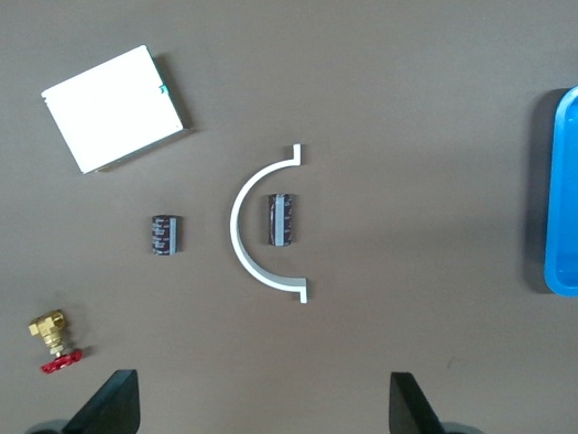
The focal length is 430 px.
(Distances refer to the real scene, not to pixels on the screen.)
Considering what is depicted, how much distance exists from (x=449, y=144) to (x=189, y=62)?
0.333 meters

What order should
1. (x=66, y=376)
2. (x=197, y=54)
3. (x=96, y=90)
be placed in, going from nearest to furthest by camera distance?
(x=96, y=90) < (x=197, y=54) < (x=66, y=376)

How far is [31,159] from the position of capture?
531 mm

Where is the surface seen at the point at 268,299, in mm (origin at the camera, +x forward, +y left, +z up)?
(568, 28, -110)

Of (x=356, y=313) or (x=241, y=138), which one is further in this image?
(x=356, y=313)

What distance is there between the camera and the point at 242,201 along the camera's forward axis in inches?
21.41

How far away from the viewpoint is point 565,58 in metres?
0.519

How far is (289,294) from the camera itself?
0.567 meters

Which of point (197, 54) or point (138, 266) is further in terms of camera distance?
point (138, 266)

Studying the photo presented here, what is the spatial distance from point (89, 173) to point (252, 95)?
0.741ft

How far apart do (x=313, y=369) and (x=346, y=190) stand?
25.4 centimetres

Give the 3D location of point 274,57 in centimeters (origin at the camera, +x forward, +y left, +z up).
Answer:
(51.5, 1.7, 18.9)

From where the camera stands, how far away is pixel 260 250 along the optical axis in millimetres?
556

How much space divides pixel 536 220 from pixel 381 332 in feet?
0.824

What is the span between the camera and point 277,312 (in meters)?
0.571

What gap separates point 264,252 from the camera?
557 mm

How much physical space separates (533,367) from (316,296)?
1.081ft

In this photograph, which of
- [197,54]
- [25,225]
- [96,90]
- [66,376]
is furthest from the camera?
[66,376]

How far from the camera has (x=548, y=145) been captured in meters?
0.537

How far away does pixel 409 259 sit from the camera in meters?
0.561

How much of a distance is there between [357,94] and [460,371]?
0.407 metres

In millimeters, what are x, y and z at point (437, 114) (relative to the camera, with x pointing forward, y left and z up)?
(528, -183, 126)
